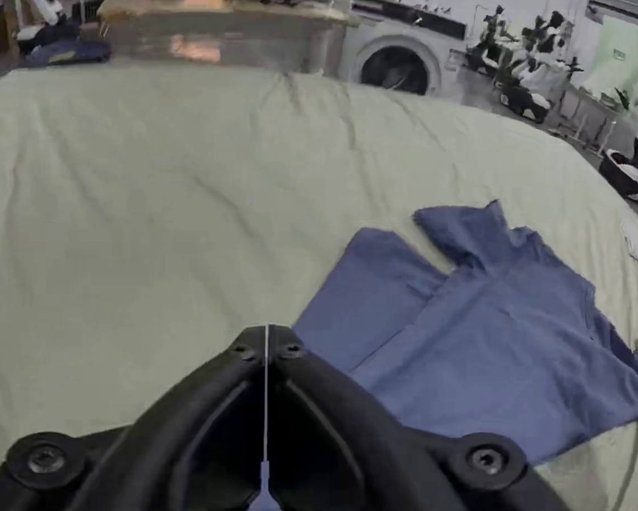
Guess how far the surface at (95, 329) is from the lens.
[A] 14.4 inches [B] 8.7 inches
Answer: [B]
Camera distance of the surface at (9, 84)?
[A] 73.1 inches [B] 16.4 inches [C] 34.6 inches [D] 154.2 inches
Answer: [B]
Tell me the distance from the viewpoint to the surface at (251, 84).
[A] 39.3 inches [B] 25.7 inches [C] 60.1 inches [D] 16.8 inches
Answer: [B]
Along the viewing direction, how far away is the surface at (455, 265)?
[A] 15.6 inches [B] 21.9 inches
Answer: [A]
What's the distance from my viewpoint to the surface at (502, 249)?
[A] 16.9 inches [B] 4.3 inches [C] 8.5 inches
Answer: [A]
Compared with the surface at (384, 131), is the surface at (227, 206) farther from the camera?
[A] No [B] Yes
Answer: [A]
what is distance between the surface at (227, 206) and the surface at (455, 265)
[A] 5.5 inches [B] 11.7 inches
Answer: [B]
